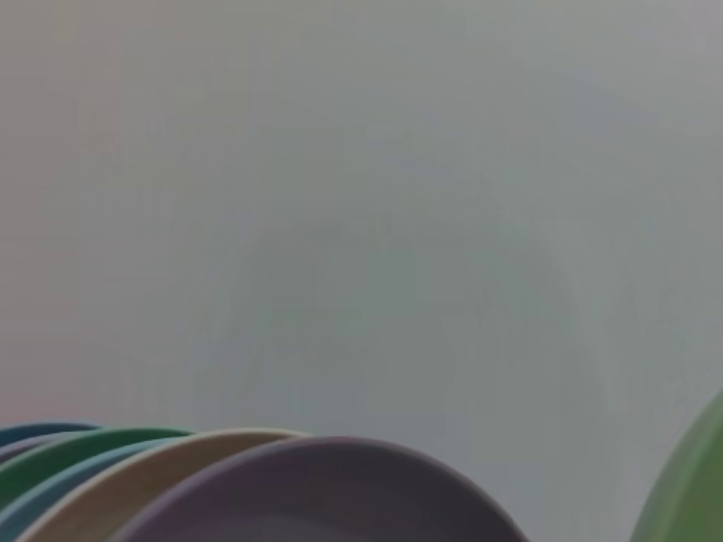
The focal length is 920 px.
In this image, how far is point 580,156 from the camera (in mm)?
463

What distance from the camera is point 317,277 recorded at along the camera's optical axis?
0.434 metres

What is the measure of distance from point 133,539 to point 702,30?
0.404m

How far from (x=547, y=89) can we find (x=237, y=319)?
19.2 cm

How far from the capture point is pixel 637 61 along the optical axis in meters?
0.474

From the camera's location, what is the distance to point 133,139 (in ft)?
1.411

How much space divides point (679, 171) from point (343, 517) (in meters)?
0.307

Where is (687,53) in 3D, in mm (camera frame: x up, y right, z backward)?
(111, 167, -478)

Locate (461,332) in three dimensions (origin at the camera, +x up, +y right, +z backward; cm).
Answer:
(-3.0, 4.8, -44.1)

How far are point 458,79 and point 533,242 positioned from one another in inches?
3.51

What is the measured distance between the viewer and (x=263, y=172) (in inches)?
17.24

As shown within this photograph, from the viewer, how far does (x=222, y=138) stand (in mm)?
438

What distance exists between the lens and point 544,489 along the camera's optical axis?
436mm

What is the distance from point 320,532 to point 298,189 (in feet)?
0.758

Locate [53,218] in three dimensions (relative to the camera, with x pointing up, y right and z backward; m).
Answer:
(0.024, -0.139, -0.417)

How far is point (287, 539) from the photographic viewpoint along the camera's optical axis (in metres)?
0.230

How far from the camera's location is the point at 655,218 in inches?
18.23

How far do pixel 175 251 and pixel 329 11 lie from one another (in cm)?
14.0
